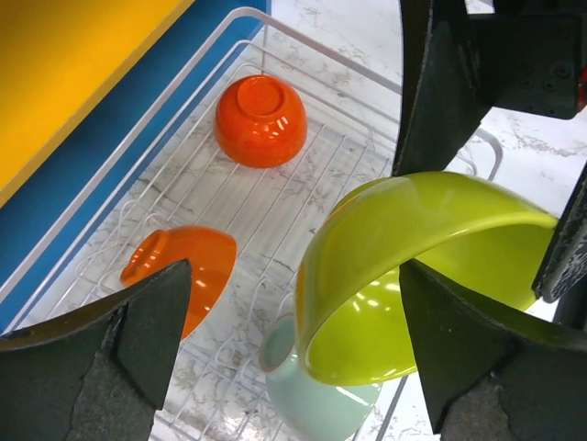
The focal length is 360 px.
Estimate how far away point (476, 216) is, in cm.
10.4
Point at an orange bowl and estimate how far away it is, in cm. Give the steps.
Pixel: (261, 119)
Edge pixels: (261, 74), (261, 168)
Apparent span = 168 - 74 = 94 px
Actual span ≈ 10.0 cm
Distance = focal length * actual span / apparent span = 360 * 10.0 / 94 = 38.3 cm
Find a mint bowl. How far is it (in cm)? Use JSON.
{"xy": [312, 404], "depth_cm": 26.6}
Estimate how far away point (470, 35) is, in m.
0.156
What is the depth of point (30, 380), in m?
0.060
